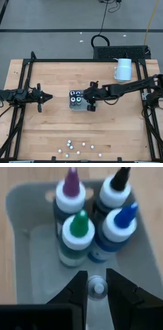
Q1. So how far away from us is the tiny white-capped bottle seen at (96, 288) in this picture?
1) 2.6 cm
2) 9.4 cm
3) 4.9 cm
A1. 2

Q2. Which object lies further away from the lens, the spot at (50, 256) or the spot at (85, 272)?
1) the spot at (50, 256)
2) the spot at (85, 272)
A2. 1

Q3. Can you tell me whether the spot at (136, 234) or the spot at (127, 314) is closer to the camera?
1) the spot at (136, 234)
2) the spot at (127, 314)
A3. 2

